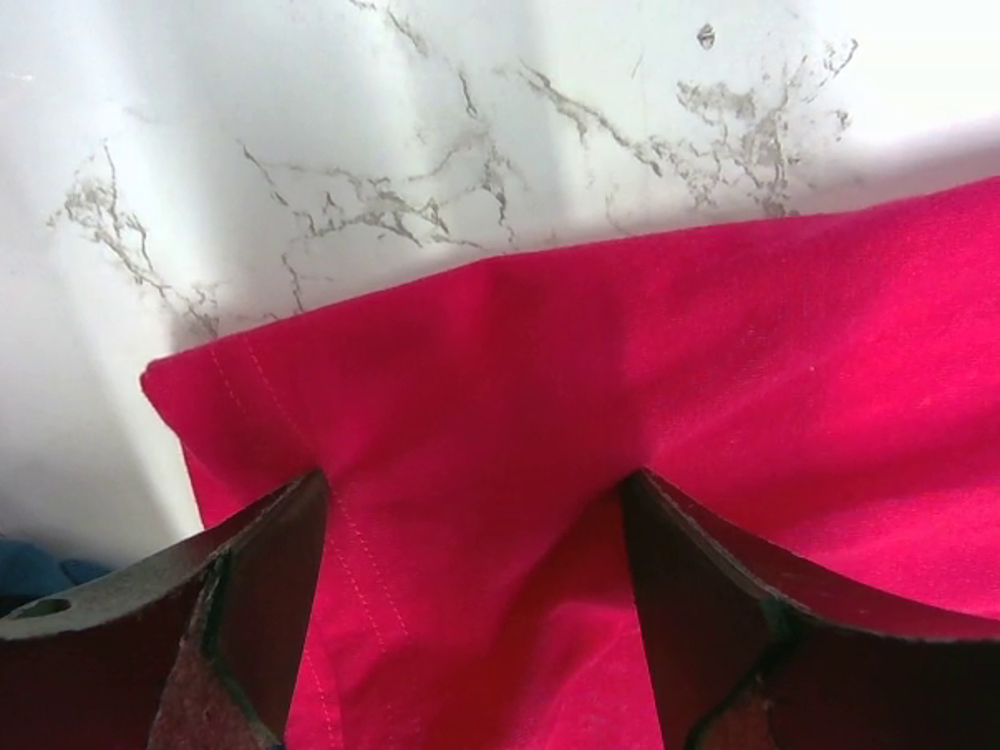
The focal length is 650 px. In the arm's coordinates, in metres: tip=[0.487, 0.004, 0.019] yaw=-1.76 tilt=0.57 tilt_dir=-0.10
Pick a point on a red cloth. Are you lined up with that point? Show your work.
Red cloth: at (798, 369)
Spot straight below the gripper: (471, 482)
Gap right in the image ≈ 0.069 m
Gap up in the image ≈ 0.028 m
Image right, in the arm's axes = (cos(yaw), sin(yaw)) = (cos(-1.76), sin(-1.76)) = (-0.188, -0.982)
Image up, in the arm's axes = (-sin(yaw), cos(yaw)) = (0.982, -0.188)
Move = gap right * image right + gap up * image up = 0.069 * (-0.188, -0.982) + 0.028 * (0.982, -0.188) = (0.015, -0.073) m
Target = tip + move = (0.487, 0.004) + (0.015, -0.073) = (0.502, -0.069) m
Length of the move = sqrt(0.015^2 + (-0.073)^2) = 0.075 m
Lined up (within 0.02 m)? 0.075 >= 0.02, so no
